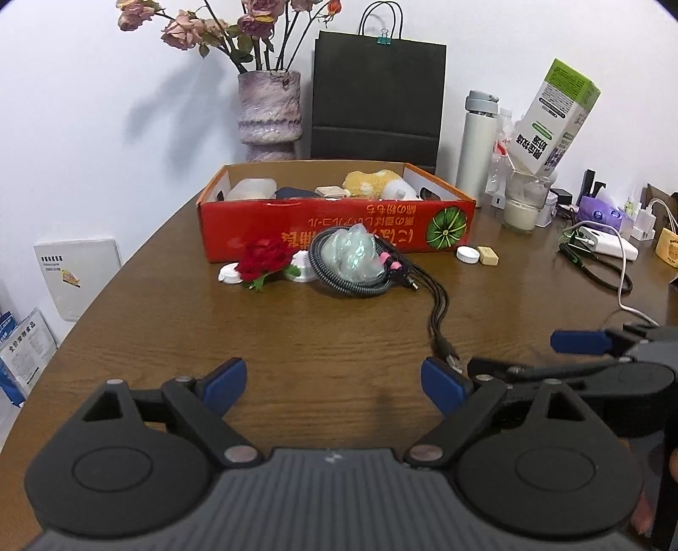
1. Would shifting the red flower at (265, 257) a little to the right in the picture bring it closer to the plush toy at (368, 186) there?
Yes.
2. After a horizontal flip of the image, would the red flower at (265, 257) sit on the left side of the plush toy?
No.
